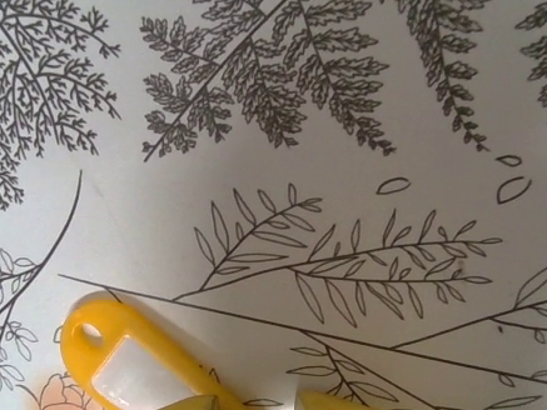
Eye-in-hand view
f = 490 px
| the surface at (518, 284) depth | 0.077 m |
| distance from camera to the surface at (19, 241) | 0.095 m |
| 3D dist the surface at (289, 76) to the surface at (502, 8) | 0.030 m |
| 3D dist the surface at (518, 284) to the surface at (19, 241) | 0.091 m |
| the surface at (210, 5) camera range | 0.075 m |
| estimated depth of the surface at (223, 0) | 0.075 m |
